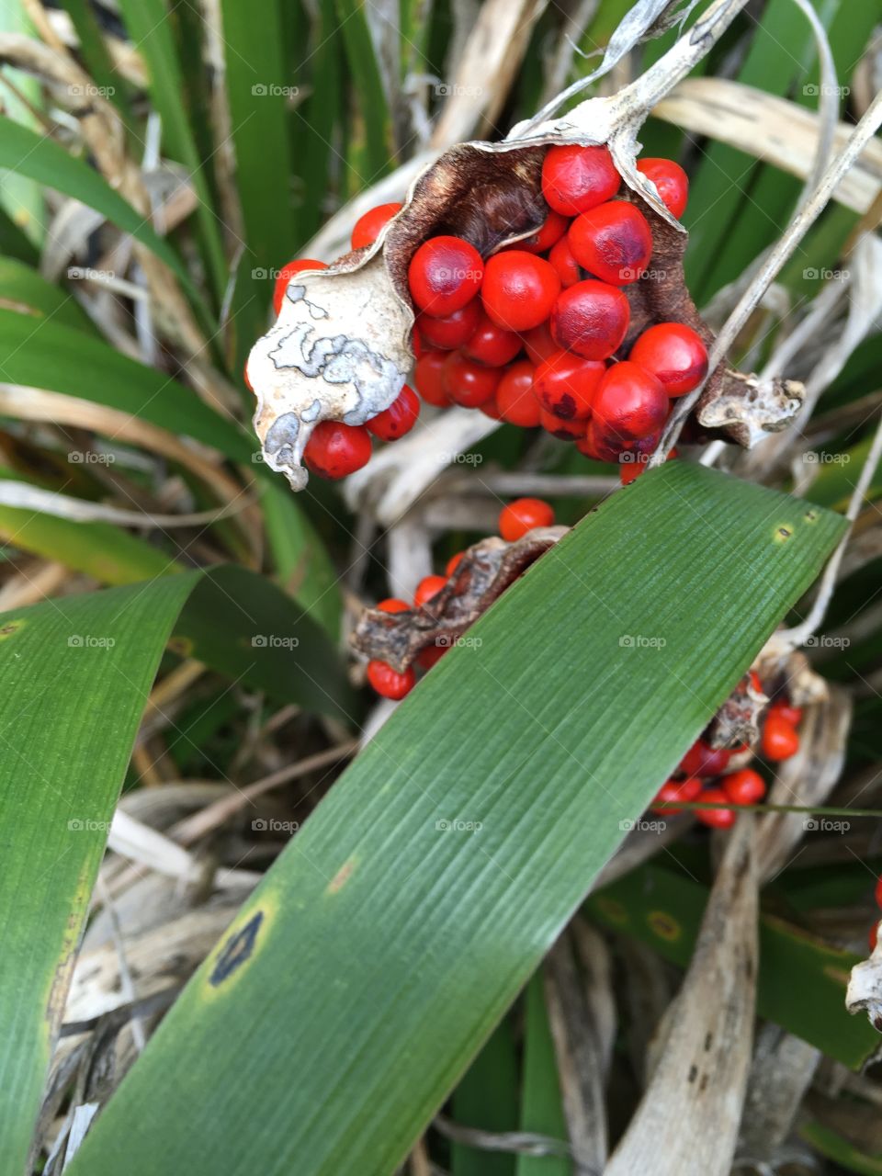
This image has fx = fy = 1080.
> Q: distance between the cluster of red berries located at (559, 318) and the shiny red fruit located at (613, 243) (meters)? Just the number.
0.01
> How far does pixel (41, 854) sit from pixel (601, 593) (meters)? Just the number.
0.05
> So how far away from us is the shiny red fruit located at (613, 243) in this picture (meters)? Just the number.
0.10
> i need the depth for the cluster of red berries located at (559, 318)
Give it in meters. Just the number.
0.11
